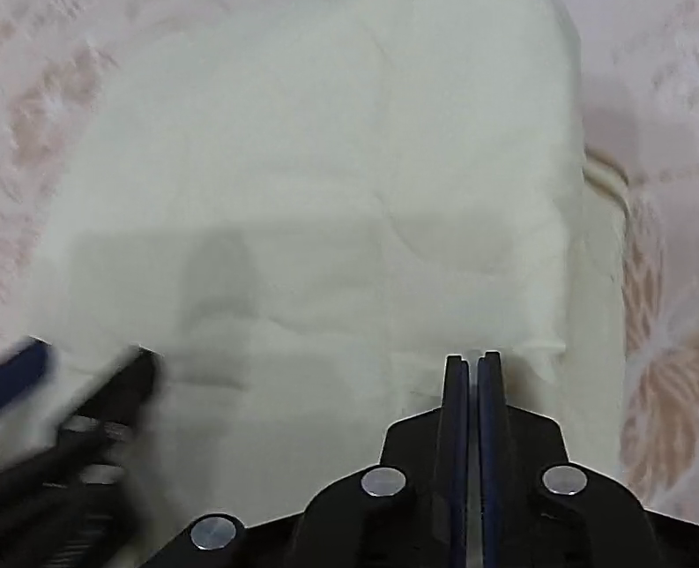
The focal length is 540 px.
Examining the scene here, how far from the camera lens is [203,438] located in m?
0.171

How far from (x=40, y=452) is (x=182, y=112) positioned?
14.0 centimetres

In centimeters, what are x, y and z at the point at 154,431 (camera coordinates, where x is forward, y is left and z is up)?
(18.1, 7.1, -5.2)

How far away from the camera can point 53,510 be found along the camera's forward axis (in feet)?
0.374

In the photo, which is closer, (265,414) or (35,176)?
(265,414)

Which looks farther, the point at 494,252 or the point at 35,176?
the point at 35,176

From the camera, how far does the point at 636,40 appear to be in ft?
0.891

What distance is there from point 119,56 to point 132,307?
33.8 cm

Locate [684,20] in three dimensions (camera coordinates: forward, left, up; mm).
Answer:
(267, -204, 167)

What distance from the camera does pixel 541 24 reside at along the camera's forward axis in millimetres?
151

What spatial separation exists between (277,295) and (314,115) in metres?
0.061

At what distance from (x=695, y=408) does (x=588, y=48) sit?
0.705 feet

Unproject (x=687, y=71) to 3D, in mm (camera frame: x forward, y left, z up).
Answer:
(253, -190, 122)

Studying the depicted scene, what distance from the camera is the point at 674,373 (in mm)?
202

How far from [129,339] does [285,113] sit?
99 mm

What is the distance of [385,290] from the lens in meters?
0.150

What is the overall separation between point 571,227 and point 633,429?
0.119 m

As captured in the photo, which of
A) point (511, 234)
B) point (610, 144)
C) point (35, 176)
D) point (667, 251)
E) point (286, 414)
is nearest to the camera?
point (511, 234)

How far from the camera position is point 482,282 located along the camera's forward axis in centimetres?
13.6

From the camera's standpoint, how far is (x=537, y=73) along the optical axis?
0.146 metres

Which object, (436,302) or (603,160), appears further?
(603,160)

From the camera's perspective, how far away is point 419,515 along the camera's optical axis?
0.076 m

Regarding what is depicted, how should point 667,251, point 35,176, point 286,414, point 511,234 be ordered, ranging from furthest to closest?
point 35,176
point 667,251
point 286,414
point 511,234
